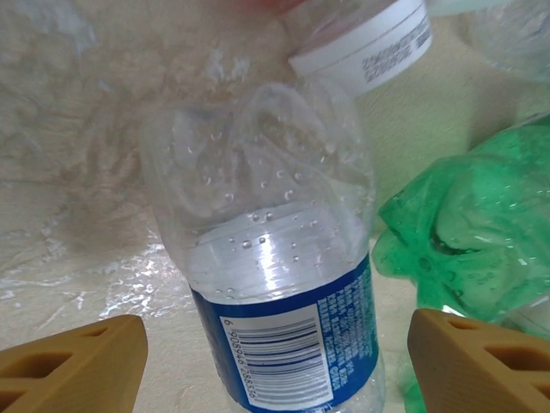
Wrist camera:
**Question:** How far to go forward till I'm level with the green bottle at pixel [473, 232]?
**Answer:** 1.7 cm.

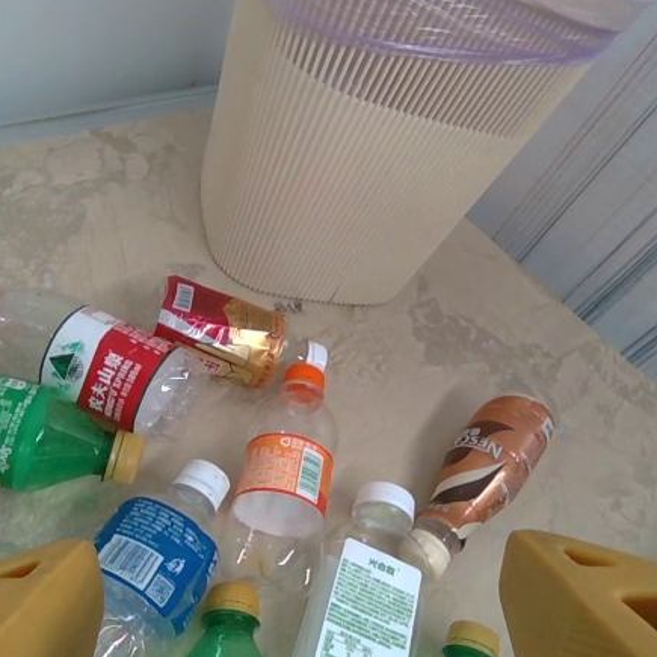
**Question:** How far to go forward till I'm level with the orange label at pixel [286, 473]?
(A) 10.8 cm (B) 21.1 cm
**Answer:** (B)

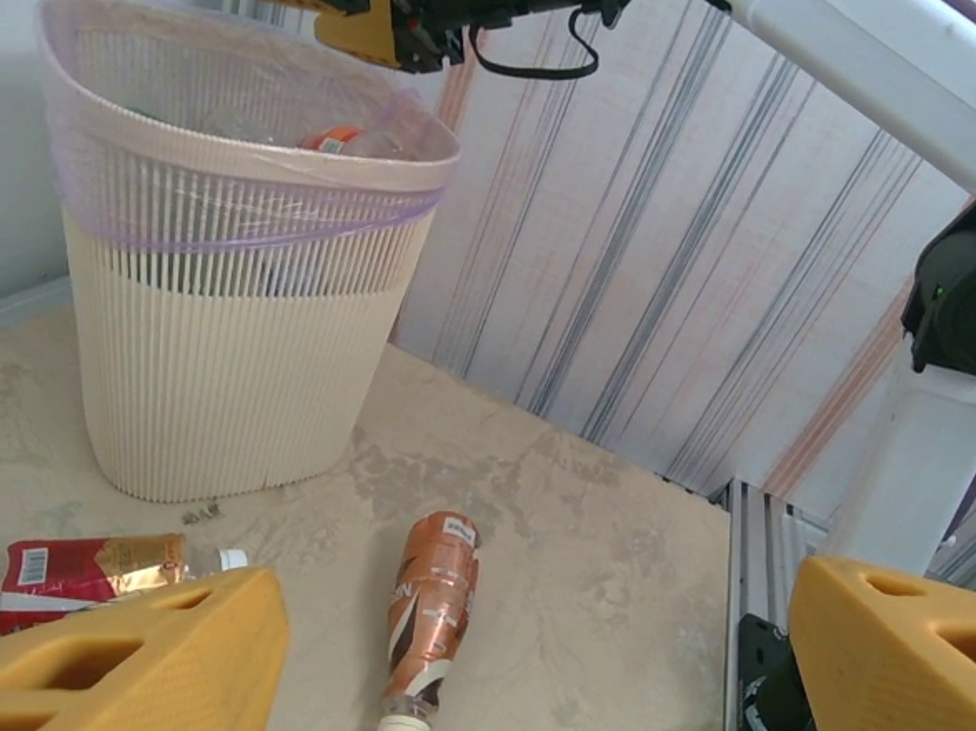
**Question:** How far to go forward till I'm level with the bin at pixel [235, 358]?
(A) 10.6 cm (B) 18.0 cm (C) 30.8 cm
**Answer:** (C)

